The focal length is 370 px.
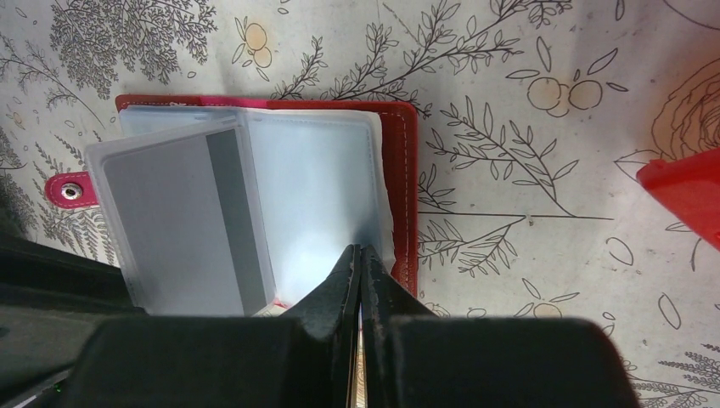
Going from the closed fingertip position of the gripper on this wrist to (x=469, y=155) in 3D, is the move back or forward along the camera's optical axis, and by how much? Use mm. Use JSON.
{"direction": "back", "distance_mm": 27}

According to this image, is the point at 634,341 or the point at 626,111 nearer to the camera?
the point at 626,111

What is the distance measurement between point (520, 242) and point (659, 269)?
0.040 metres

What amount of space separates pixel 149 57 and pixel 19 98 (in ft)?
0.436

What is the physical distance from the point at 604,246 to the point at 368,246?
0.259 ft

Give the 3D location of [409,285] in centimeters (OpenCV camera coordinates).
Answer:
(1.9, 3.1, 15.1)

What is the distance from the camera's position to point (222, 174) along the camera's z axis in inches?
5.65

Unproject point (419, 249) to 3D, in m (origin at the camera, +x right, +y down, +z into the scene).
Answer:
(0.022, 0.016, 0.145)

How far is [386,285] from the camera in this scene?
9.9 centimetres

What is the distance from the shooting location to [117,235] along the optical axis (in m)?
0.115

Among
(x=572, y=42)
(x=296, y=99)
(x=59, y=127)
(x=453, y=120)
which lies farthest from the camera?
(x=59, y=127)

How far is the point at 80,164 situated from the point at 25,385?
0.532 feet

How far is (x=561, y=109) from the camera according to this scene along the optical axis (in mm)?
106

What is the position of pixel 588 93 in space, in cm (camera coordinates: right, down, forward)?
(6.3, -3.2, 10.1)

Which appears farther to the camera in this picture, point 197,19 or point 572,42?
point 197,19

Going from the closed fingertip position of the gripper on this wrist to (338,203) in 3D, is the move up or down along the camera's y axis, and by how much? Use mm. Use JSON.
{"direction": "up", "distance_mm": 20}

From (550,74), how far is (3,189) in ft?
1.283

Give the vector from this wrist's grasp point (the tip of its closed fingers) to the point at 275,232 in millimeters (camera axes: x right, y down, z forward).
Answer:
(-38, -8, 14)

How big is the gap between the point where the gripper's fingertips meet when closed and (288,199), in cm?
3.8

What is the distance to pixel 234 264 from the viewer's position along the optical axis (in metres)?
0.154

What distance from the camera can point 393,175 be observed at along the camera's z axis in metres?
0.132

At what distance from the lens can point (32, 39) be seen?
0.201 meters

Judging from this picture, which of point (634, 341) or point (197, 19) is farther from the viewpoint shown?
point (197, 19)

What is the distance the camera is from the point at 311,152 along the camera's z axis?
0.454ft

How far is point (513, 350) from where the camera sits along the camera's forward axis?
1.23 inches

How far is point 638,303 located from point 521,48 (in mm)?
89

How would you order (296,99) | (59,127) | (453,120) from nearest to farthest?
(453,120), (296,99), (59,127)
